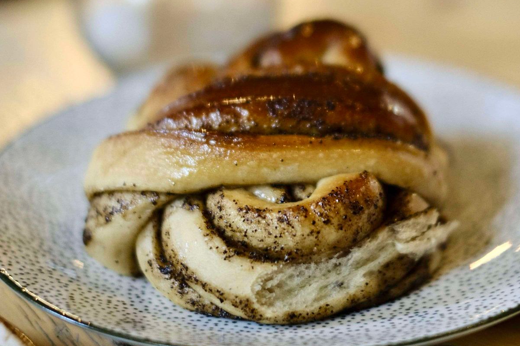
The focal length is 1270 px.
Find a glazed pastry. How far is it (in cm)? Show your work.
Pixel: (272, 183)
Opposite edges: (91, 204), (445, 164)
Apparent span = √((445 - 91)² + (204 - 164)²) = 356 px
Physical span ≈ 10.9 cm
Depth = focal length × physical span / apparent span = 1270 × 10.9 / 356 = 38.9 cm
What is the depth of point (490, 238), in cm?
41.5
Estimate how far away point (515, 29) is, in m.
0.63
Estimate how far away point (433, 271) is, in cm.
39.8
